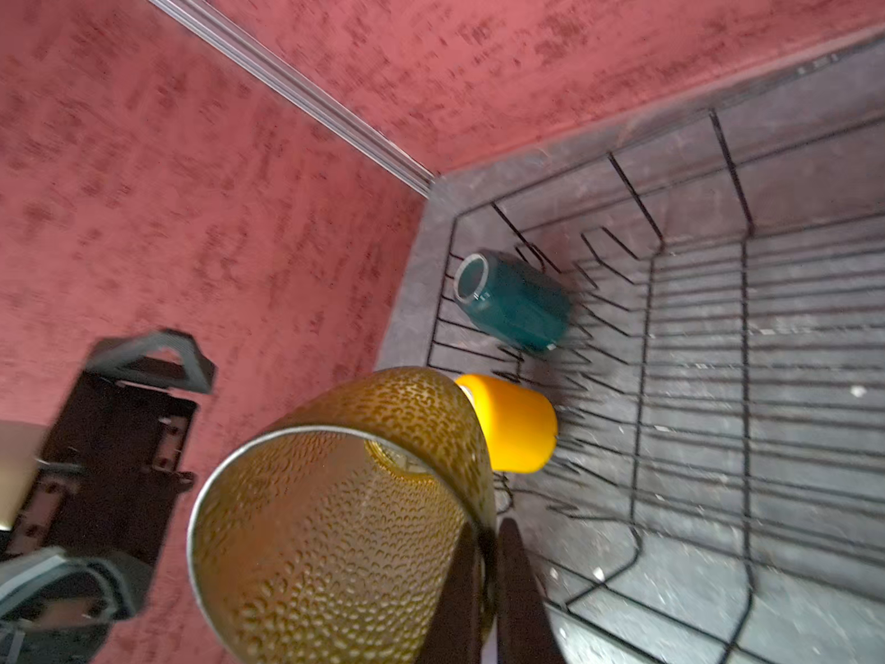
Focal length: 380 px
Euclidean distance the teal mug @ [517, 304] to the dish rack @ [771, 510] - 245 millimeters.
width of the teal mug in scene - 74 millimeters.
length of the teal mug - 128 millimeters.
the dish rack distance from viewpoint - 273 millimeters.
